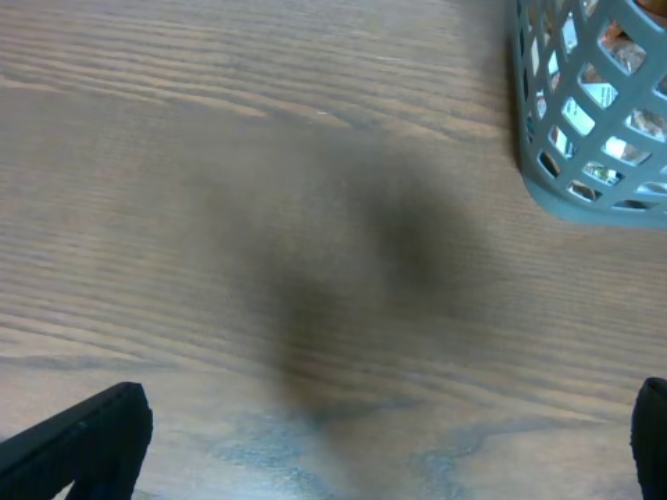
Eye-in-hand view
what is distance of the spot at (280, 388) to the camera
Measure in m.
The camera is 0.261 m from the spot at (280, 388).

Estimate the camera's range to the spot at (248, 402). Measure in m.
Estimated at 0.259 m.

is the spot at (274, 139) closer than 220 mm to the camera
no

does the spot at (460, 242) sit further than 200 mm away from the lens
yes

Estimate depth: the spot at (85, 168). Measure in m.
It's about 0.320 m away.

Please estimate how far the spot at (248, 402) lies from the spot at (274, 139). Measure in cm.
The distance is about 17.8 cm.

